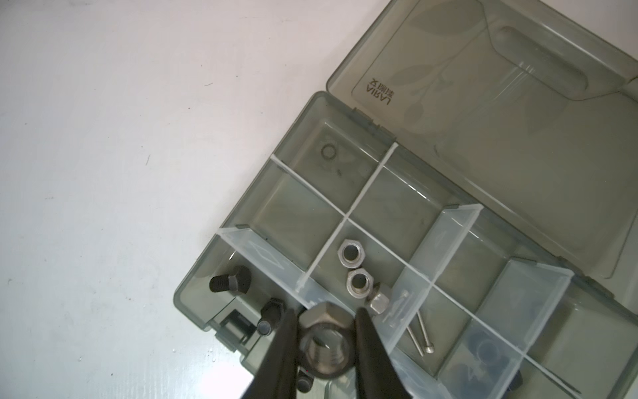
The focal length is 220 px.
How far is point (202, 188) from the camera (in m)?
0.226
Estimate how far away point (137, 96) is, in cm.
23.7
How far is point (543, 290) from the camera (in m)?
0.160
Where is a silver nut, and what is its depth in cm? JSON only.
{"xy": [351, 252], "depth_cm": 21.0}
